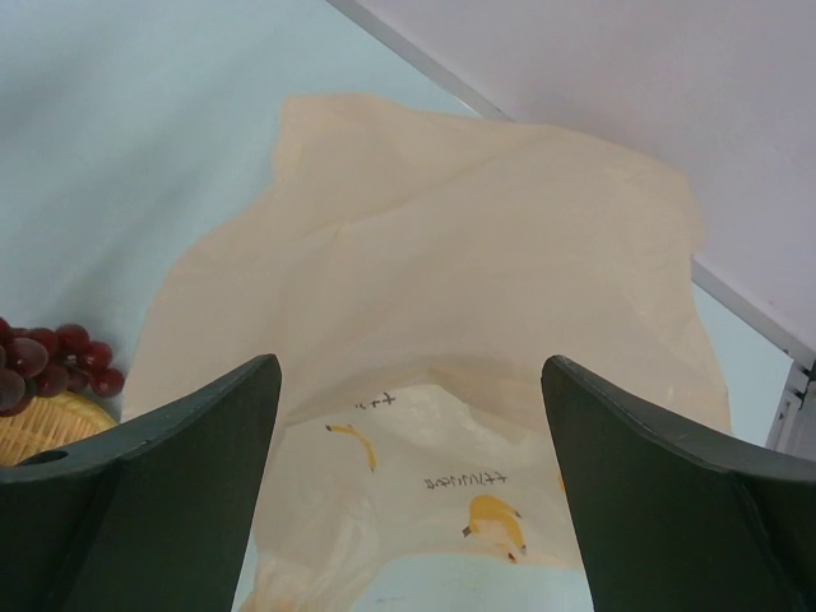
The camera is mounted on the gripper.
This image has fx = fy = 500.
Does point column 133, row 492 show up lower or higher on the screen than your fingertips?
Point column 133, row 492 is lower in the photo.
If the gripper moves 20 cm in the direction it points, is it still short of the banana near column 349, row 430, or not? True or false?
false
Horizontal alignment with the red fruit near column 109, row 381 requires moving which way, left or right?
Easy: left.
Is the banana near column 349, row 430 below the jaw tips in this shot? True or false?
True.
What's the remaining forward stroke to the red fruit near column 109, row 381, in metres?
The red fruit near column 109, row 381 is 0.089 m ahead.
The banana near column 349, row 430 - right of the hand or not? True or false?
false
